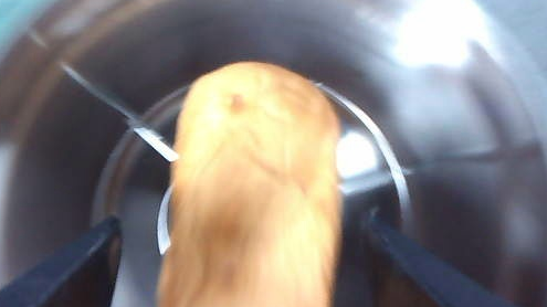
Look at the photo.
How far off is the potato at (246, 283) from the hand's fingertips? around 0.5 in
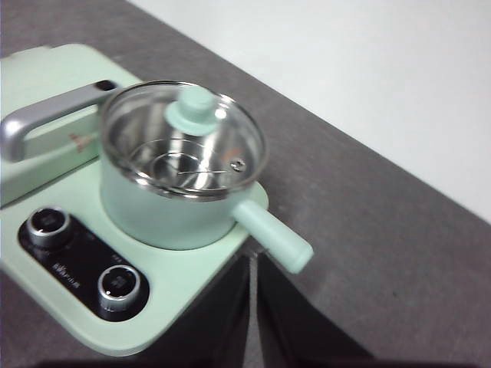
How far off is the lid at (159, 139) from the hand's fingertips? around 11.0 in
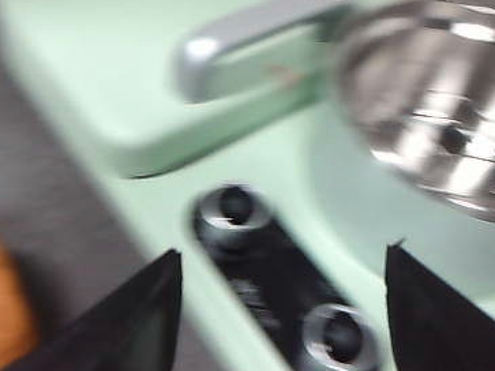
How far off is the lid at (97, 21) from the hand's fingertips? around 12.1 in
